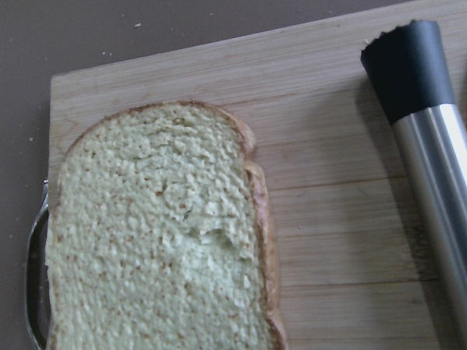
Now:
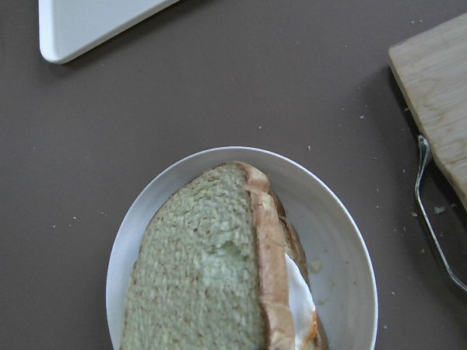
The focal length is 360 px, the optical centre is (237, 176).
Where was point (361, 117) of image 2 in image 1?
[30, 139]
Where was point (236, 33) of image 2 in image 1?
out of view
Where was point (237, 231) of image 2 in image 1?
moved
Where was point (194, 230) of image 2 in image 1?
moved
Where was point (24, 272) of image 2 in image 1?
out of view
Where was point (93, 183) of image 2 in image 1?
out of view
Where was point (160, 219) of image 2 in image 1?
moved
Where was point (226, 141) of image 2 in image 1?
out of view
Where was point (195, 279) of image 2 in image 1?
moved
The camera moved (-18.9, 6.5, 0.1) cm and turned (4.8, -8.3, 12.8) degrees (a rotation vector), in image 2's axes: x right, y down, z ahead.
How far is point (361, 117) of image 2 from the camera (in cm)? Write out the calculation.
In image 1: (30, 139)
Lens distortion: small
Without the rotation = (30, 139) rotated by (-4.8, 8.3, -12.8) degrees = (95, 209)
Parallax in x = 95 - 361 = -266 px
Pixels from centre = 95 - 237 = -142 px
Depth = (focal length * move right - pixels from centre * move ahead) / parallax = (360 * (-18.9) - (-142) * 0.1) / (-266) = (-6804 - (-14.2)) / (-266) = -6789.8 / (-266) = 25.5 cm
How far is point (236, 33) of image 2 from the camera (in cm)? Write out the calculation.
In image 1: out of view, so can't triangulate
Depth by eye ≈ 31.1 cm
